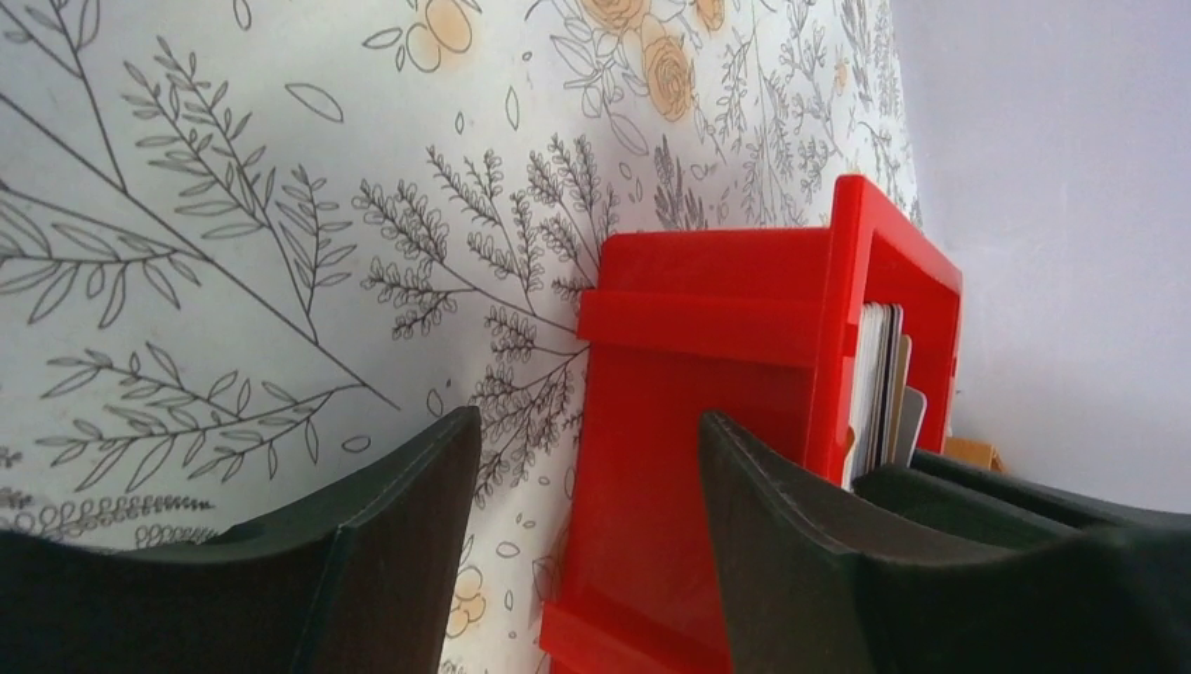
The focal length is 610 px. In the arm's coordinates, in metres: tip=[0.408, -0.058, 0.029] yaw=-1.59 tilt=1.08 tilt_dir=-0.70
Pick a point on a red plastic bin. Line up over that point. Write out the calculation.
Red plastic bin: at (721, 309)
Where the gripper would land: (522, 405)
Offset right in the picture ≈ 0.022 m
Offset up in the picture ≈ 0.026 m
Picture right, in the arm's axes = (cos(yaw), sin(yaw)) = (cos(-1.59), sin(-1.59)) = (-0.019, -1.000)
Picture up, in the arm's axes = (-sin(yaw), cos(yaw)) = (1.000, -0.019)
Move = offset right * picture right + offset up * picture up = 0.022 * (-0.019, -1.000) + 0.026 * (1.000, -0.019) = (0.026, -0.022) m
Goal = tip + move = (0.408, -0.058) + (0.026, -0.022) = (0.434, -0.080) m
Length of the move = sqrt(0.026^2 + (-0.022)^2) = 0.034 m
Already lined up (within 0.02 m)? 0.034 >= 0.02, so no
